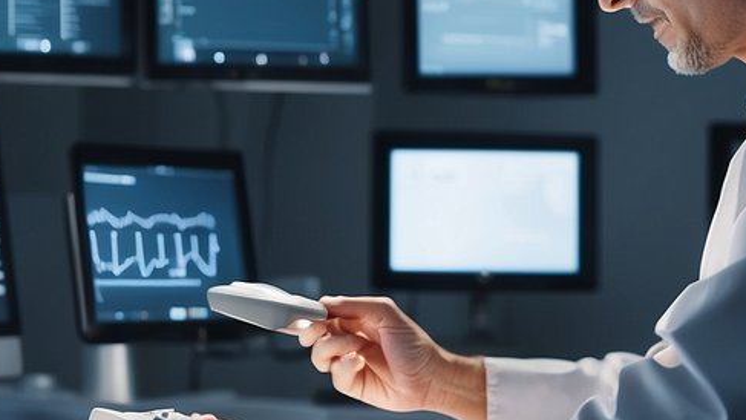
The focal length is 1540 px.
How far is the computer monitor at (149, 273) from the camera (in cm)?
231.6
